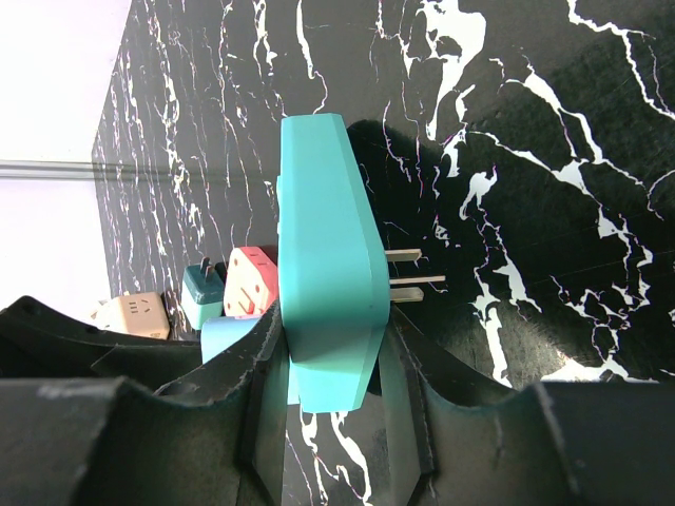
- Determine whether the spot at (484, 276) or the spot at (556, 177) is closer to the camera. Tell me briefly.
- The spot at (556, 177), by the look of it.
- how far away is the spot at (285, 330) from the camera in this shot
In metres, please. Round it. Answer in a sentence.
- It's 0.12 m away.
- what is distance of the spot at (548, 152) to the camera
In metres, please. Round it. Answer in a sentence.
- It's roughly 0.14 m from the lens.
